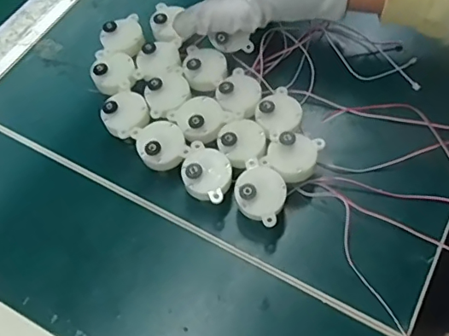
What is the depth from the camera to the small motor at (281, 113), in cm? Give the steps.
Opposite edges: (261, 126), (297, 100)
Real size parallel to the image plane ≈ 3.1 cm
Size in the image = √((297 − 261)² + (126 − 100)²) = 44 px
Focal length ≈ 510 px
Distance = focal length × real size ÷ size in the image = 510 × 3.1 ÷ 44 = 35.9 cm
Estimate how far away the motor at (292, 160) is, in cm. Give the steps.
Opposite edges: (267, 148), (315, 165)
Real size parallel to the image plane ≈ 3.4 cm
Size in the image = √((315 − 267)² + (165 − 148)²) = 51 px
Distance = focal length × real size ÷ size in the image = 510 × 3.4 ÷ 51 = 34.0 cm
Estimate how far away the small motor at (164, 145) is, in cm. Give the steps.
Opposite edges: (150, 122), (173, 168)
Real size parallel to the image plane ≈ 3.5 cm
Size in the image = √((173 − 150)² + (168 − 122)²) = 51 px
Distance = focal length × real size ÷ size in the image = 510 × 3.5 ÷ 51 = 35.0 cm
